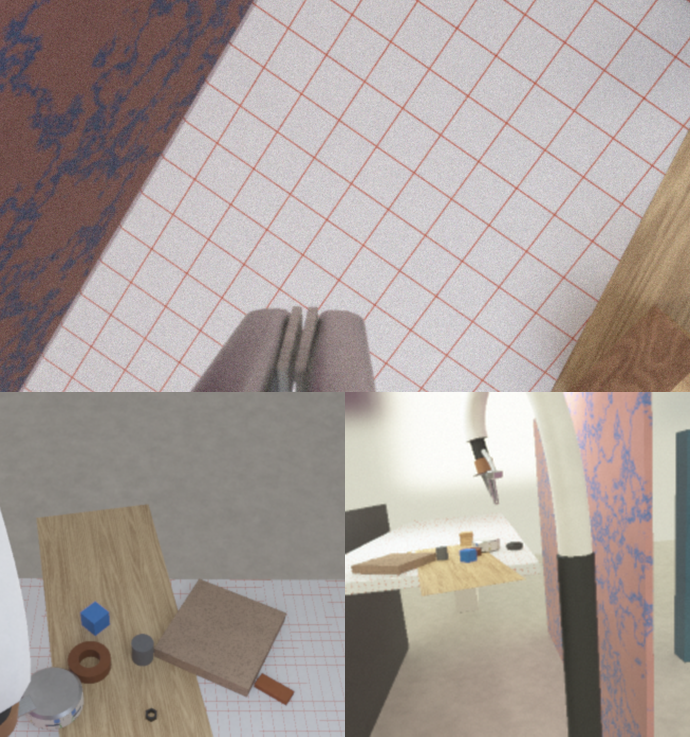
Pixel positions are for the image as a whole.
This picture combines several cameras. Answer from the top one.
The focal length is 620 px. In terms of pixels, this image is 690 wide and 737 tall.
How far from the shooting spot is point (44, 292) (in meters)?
0.959

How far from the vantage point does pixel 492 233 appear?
0.684ft

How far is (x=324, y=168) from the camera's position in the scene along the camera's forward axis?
0.705ft

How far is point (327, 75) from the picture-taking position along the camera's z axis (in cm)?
21.0

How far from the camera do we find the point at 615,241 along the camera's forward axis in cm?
20.2

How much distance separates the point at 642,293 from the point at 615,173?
42mm

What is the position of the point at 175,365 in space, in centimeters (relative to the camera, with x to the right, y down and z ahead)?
(-6.3, 6.3, 23.6)

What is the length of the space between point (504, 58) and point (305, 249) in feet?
0.308

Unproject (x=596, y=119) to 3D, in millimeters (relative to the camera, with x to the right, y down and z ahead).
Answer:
(82, -25, 197)

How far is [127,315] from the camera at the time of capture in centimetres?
23.6

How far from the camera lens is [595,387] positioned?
7.80 inches

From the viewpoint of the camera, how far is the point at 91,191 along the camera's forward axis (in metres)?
0.880

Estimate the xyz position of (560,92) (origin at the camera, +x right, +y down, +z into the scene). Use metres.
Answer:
(0.070, -0.033, 0.198)

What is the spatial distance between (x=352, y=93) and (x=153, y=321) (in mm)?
112

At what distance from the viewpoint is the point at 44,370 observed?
24.5cm
